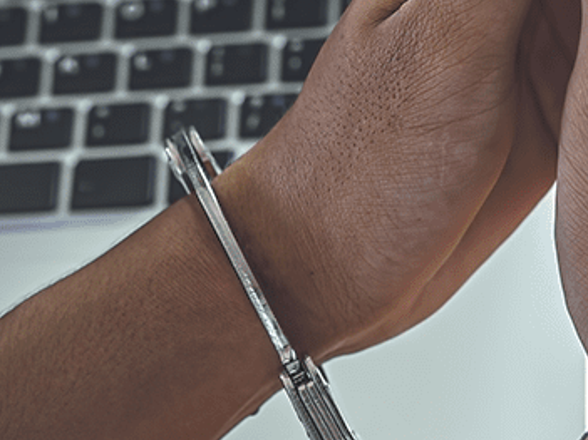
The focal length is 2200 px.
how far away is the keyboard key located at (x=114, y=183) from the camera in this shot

~57.3 centimetres

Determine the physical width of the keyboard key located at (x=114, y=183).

~1.3 centimetres

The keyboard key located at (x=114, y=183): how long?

~2.2 centimetres

